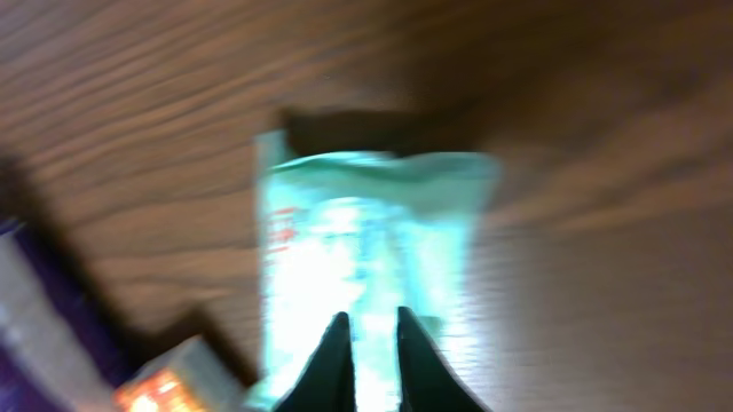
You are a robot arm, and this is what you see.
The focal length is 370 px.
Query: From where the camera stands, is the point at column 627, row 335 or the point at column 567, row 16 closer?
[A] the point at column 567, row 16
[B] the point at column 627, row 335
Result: [A] the point at column 567, row 16
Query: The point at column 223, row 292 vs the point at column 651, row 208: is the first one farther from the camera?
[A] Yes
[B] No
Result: [A] Yes
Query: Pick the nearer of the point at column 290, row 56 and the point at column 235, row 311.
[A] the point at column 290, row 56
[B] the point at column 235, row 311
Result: [A] the point at column 290, row 56
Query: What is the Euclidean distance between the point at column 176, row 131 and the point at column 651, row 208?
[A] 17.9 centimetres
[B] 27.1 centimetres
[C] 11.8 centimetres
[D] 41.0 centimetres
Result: [A] 17.9 centimetres
